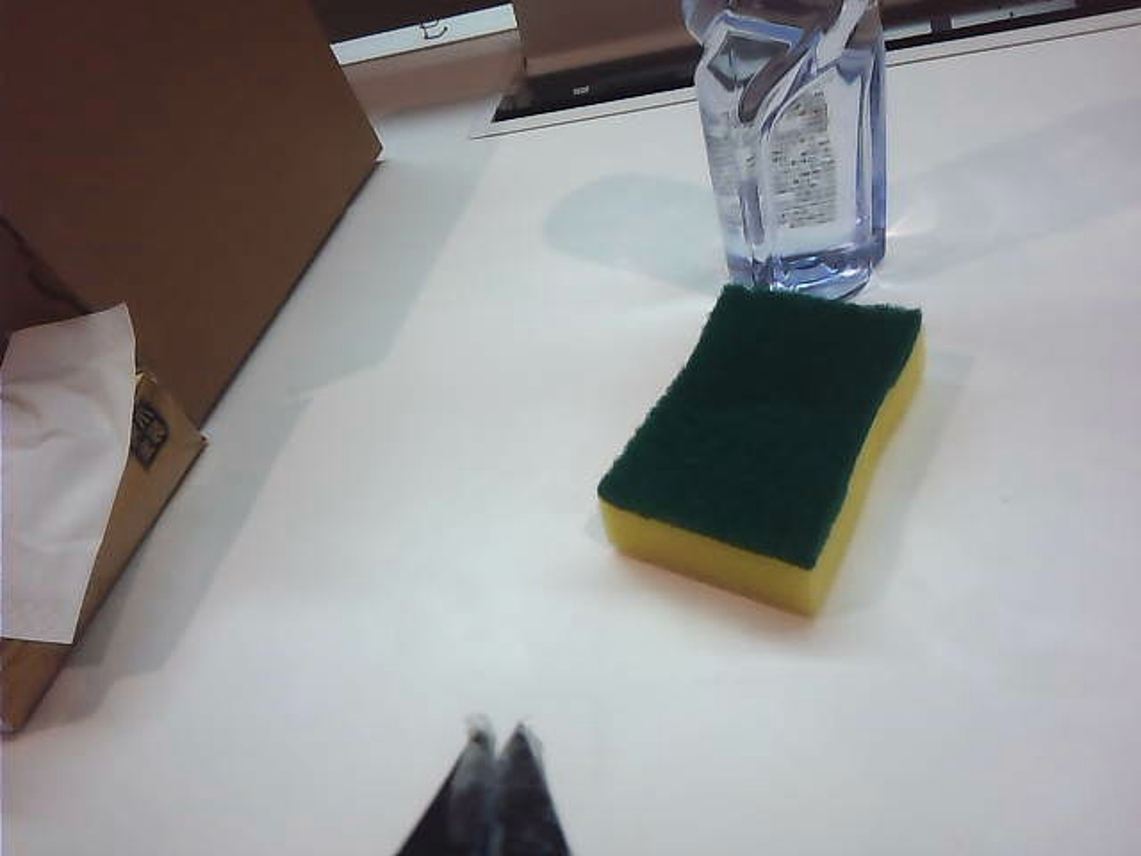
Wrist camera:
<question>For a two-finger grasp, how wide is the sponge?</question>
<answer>approx. 0.070 m</answer>
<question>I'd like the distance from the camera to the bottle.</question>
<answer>approx. 0.268 m</answer>
